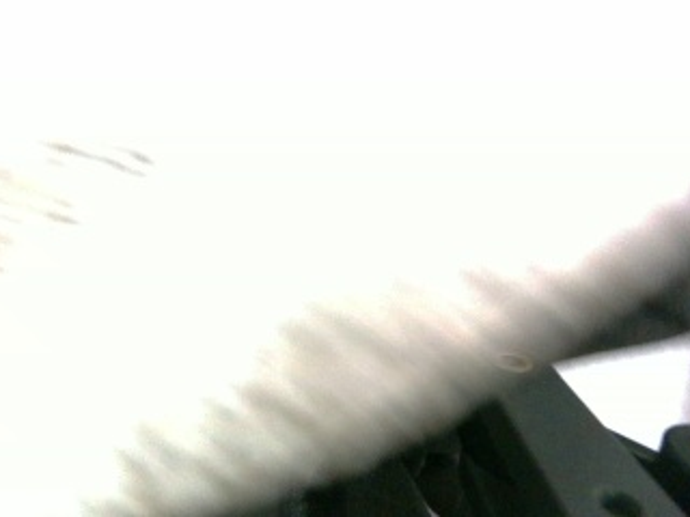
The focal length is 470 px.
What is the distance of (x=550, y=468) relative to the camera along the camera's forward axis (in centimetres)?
5.6

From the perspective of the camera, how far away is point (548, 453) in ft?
0.192

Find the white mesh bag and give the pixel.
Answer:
(285,216)

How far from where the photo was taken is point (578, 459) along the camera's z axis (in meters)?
0.057

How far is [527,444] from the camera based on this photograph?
6.0cm
